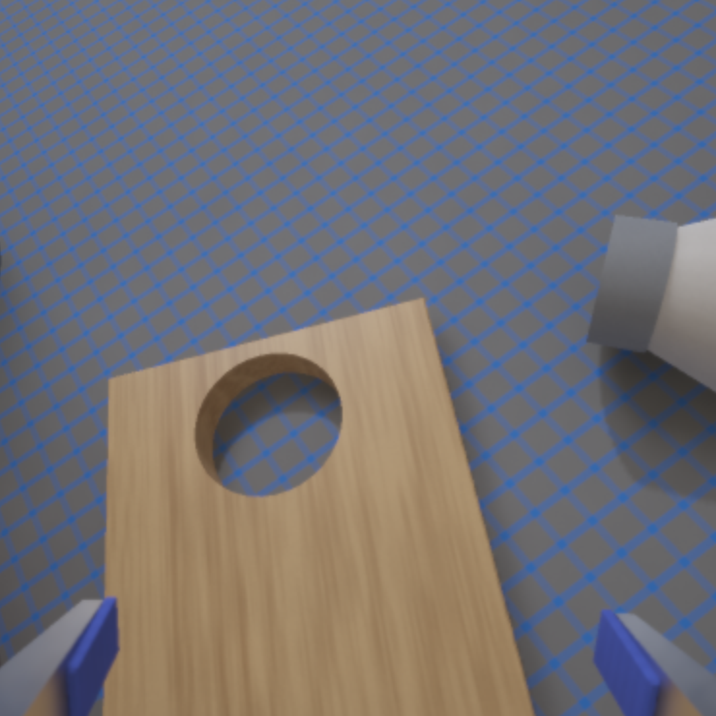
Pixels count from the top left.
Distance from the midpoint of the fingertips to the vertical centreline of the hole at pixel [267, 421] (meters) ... 0.061
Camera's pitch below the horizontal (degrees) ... 60
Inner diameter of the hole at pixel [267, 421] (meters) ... 0.040
